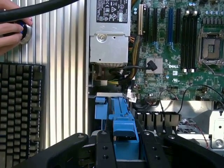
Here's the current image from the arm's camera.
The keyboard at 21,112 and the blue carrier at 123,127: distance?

0.363 m

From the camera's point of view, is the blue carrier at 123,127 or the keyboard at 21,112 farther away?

The keyboard

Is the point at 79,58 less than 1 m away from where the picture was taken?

Yes

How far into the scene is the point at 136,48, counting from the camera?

0.290 m

